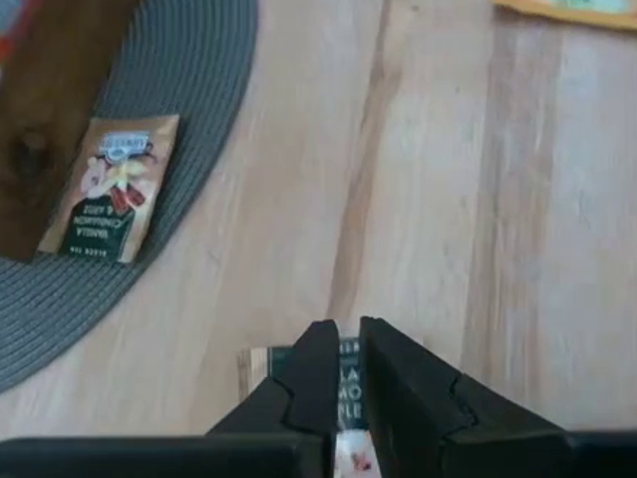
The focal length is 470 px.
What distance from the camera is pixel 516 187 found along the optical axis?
0.161 metres

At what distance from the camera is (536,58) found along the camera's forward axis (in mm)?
176

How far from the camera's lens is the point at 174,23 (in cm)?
26.3

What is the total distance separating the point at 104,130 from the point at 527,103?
0.204 metres

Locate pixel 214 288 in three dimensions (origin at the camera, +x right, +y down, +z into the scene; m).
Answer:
(-0.042, 0.020, 0.188)

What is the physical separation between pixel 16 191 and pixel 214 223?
10.6 centimetres

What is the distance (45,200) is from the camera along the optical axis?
0.235 metres

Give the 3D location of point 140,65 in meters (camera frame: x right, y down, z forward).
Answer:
(-0.100, -0.097, 0.260)

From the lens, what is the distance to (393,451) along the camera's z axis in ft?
0.261

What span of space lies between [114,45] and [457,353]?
0.254m

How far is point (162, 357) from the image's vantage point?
185 millimetres

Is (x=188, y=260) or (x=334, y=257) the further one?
(x=188, y=260)

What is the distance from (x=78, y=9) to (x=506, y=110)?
0.748 ft

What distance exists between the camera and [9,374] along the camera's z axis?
0.690 feet

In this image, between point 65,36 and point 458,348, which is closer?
point 458,348

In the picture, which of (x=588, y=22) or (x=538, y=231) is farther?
(x=588, y=22)

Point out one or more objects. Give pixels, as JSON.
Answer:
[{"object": "beige sachet", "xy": [262, 373]}]

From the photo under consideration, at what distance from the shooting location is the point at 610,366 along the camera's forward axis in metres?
0.132
